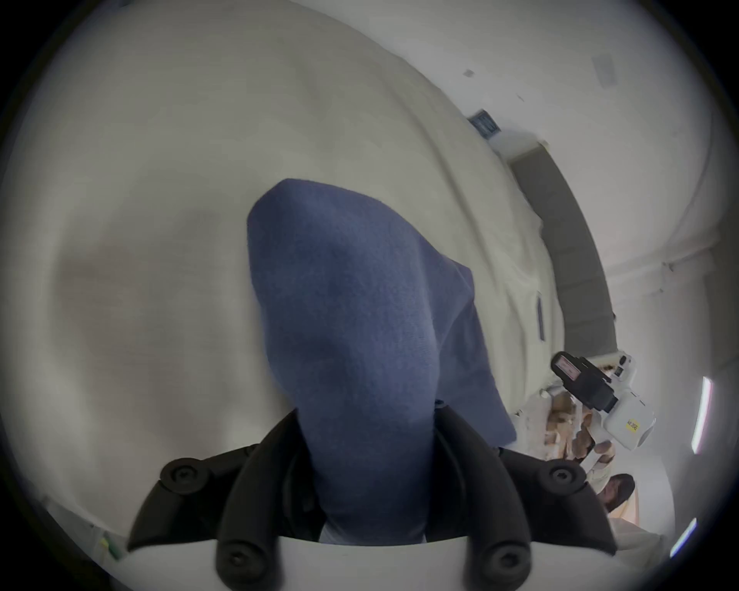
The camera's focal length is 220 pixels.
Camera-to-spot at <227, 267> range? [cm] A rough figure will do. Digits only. 10
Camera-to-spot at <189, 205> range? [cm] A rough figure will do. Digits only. 9
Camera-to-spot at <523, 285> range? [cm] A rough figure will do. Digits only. 45
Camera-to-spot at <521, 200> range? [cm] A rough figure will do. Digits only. 77
